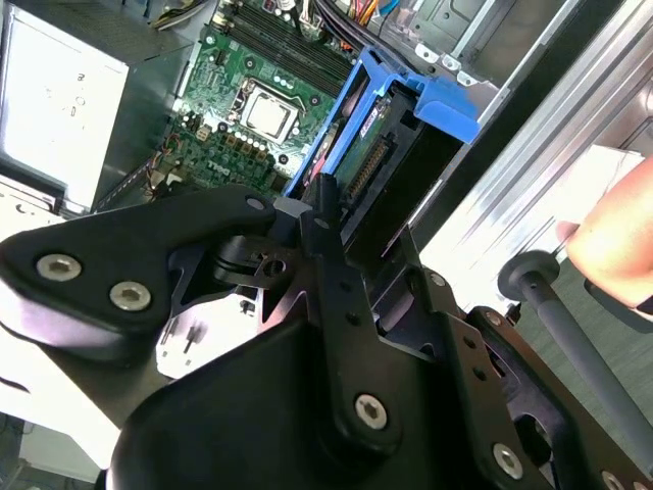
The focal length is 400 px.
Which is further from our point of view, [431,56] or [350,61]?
[350,61]

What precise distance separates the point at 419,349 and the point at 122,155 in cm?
33.9

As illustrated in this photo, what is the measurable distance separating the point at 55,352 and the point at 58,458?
2672 millimetres

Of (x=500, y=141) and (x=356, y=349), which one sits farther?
(x=500, y=141)

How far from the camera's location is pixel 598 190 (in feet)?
1.576

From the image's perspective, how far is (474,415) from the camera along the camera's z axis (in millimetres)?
75

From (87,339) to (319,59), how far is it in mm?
388

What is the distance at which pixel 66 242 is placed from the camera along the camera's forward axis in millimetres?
72

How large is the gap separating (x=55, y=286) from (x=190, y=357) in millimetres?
646

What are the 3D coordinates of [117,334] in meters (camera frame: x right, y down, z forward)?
(-0.033, 0.014, 0.063)

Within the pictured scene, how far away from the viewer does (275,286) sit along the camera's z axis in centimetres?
11.1

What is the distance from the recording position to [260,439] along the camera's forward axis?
6.1 centimetres

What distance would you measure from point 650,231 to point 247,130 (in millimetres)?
433

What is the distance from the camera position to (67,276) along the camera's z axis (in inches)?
2.61

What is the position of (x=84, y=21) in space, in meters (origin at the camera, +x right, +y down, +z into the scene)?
(-0.182, -0.166, 0.301)

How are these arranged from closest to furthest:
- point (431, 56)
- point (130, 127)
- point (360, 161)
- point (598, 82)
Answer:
point (360, 161) < point (431, 56) < point (130, 127) < point (598, 82)

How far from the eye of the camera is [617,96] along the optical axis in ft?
1.409

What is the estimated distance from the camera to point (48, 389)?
68 millimetres

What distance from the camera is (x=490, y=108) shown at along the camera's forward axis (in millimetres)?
278

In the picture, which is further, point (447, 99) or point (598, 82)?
point (598, 82)

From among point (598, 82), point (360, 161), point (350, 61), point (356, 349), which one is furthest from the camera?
point (598, 82)

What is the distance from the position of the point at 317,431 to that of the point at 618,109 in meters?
0.522

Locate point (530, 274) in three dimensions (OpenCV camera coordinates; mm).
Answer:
(273, 42, 535)
